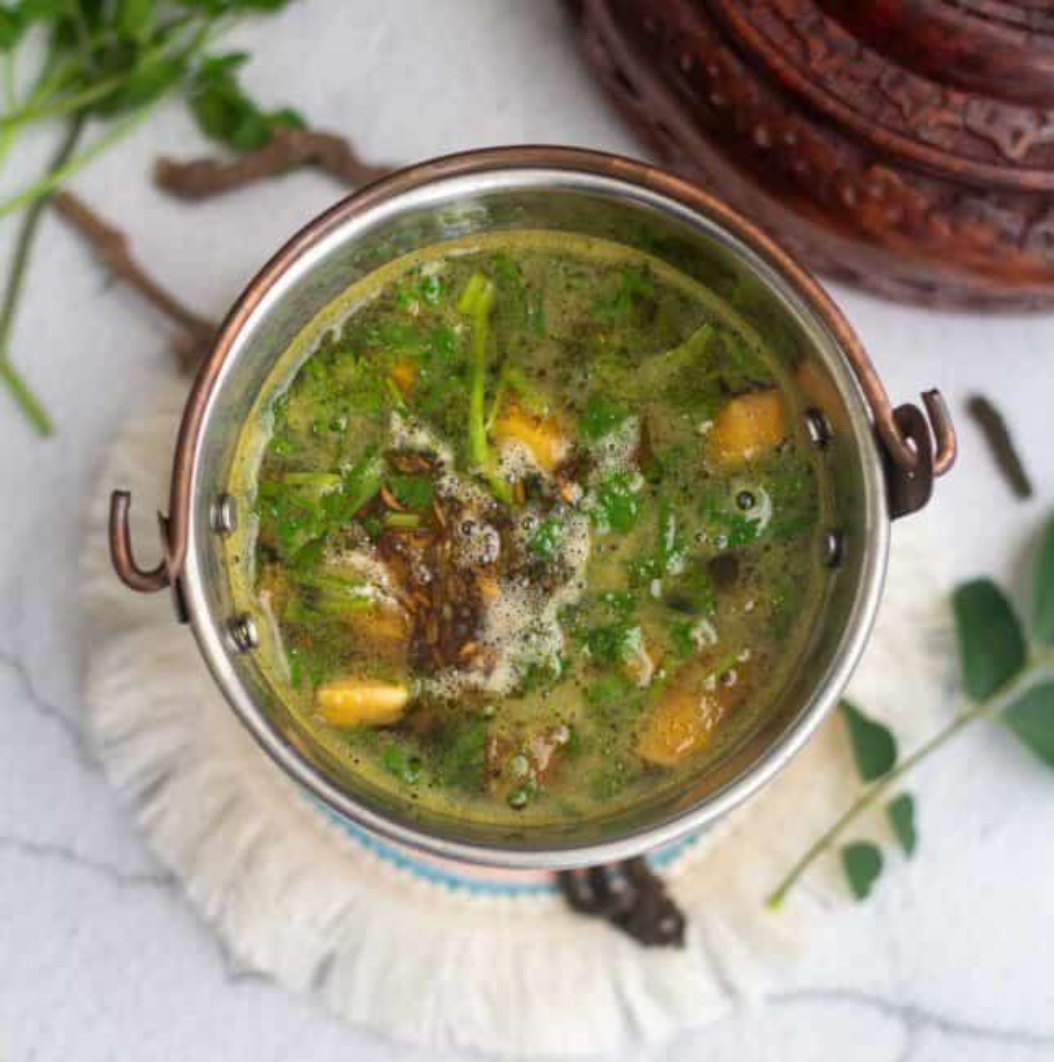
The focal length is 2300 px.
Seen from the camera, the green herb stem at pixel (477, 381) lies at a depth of 0.40 metres.
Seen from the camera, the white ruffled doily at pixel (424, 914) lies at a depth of 0.44 metres.
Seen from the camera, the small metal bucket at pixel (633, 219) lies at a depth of 0.39 metres.
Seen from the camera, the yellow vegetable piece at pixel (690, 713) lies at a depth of 0.40 metres.
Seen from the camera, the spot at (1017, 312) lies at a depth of 0.46 metres.
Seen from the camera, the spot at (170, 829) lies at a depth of 0.44 metres.
